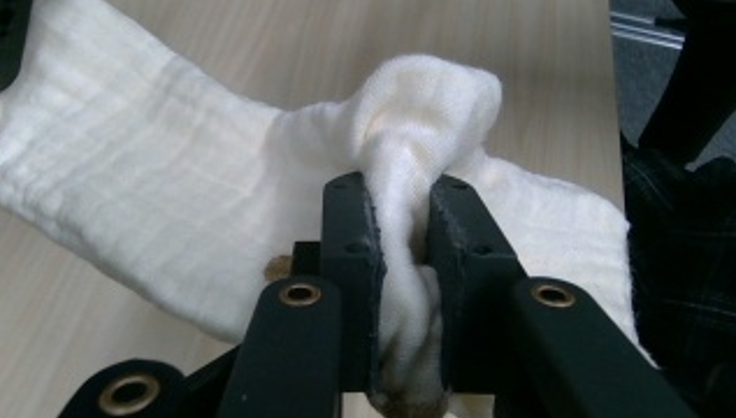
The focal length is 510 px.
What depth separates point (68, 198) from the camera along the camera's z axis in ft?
0.414

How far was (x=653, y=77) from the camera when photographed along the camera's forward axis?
4.439ft

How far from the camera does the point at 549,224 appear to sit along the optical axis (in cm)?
10.5

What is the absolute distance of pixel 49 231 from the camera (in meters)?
0.134

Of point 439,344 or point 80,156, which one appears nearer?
point 439,344

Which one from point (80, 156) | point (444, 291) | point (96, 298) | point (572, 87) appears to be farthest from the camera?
point (572, 87)

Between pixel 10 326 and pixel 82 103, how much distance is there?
170 millimetres

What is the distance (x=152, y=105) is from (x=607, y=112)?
0.311m

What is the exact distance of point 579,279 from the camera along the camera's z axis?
0.099m

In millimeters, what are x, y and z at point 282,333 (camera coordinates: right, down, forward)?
(-11, 16, 64)

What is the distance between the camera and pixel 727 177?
15.75 inches

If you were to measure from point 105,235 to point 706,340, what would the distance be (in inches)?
15.01

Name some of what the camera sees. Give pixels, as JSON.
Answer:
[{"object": "cloth", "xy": [147, 193]}]

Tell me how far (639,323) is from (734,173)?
141 mm

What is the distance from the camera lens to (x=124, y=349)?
0.253 meters

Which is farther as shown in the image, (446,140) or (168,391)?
(446,140)

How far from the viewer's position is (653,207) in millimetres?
420

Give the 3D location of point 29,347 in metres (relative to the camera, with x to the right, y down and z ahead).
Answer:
(-0.170, 0.069, 0.249)
